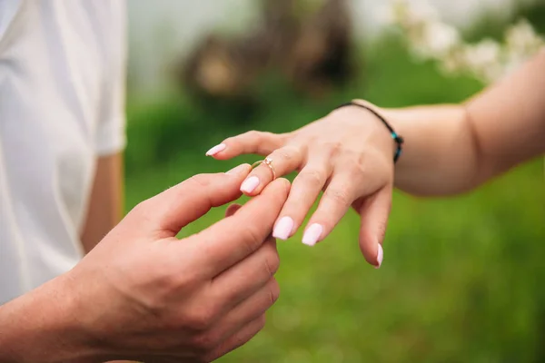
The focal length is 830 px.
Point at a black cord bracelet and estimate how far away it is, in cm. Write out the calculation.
Position in the image: (390, 128)
Edge pixels: (349, 102), (401, 147)
Size in pixels = sqrt((401 - 349)^2 + (147 - 102)^2) = 69 px
Physical size ≈ 5.3 cm
Depth = focal length * physical size / size in pixels = 830 * 5.3 / 69 = 63.8 cm
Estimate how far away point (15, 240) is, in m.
0.565
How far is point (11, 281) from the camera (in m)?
0.568
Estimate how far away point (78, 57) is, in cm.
61.3
